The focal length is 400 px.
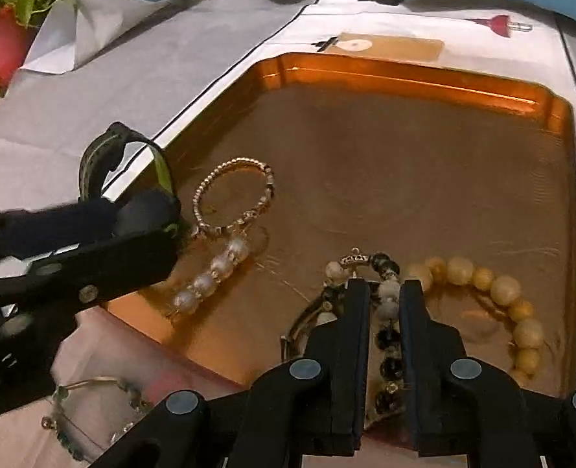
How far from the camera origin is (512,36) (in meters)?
0.32

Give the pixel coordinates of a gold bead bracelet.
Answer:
[236, 195]

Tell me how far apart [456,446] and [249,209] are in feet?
0.60

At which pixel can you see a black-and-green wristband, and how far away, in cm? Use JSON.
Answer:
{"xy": [118, 149], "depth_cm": 18.5}

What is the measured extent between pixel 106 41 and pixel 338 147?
1.611ft

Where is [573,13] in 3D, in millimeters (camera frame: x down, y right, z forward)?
(-223, 281, 280)

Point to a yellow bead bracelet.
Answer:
(502, 284)

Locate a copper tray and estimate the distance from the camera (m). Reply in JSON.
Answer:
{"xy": [410, 78], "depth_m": 0.278}

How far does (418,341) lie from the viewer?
3.43 inches

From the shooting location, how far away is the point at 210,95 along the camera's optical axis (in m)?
0.34

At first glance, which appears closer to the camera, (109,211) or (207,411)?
(207,411)

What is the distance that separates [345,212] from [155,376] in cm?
12.8

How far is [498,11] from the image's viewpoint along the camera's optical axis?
37.5 cm

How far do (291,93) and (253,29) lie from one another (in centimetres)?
19.3

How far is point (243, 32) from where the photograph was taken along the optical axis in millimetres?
445

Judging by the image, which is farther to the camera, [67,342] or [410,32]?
[410,32]

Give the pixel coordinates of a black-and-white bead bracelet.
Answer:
[387,312]

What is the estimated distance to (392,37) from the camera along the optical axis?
35.8 centimetres

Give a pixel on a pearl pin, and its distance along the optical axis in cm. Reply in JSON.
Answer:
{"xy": [218, 269], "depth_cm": 19.5}

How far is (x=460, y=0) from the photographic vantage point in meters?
0.39

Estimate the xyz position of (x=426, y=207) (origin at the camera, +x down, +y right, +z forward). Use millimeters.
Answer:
(-13, 72, 201)

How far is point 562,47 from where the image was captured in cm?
29.5

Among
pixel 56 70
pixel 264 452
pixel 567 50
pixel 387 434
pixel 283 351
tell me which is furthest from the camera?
pixel 56 70
